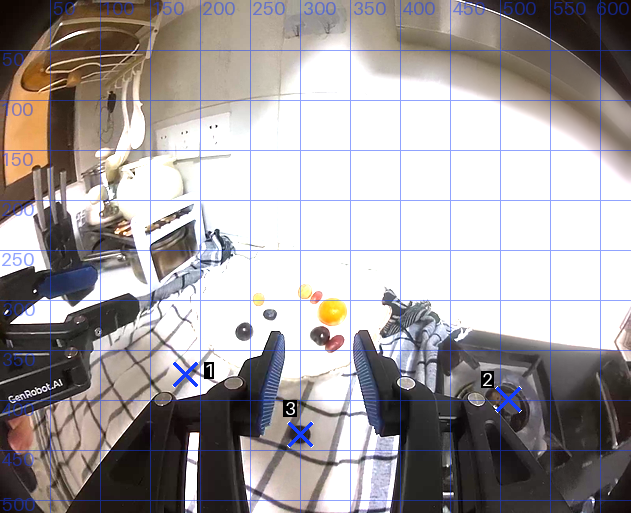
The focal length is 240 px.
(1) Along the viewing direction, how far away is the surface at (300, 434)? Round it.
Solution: 23 cm.
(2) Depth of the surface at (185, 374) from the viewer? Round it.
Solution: 28 cm.
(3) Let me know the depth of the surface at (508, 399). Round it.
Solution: 20 cm.
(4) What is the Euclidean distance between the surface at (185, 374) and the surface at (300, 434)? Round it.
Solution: 18 cm.
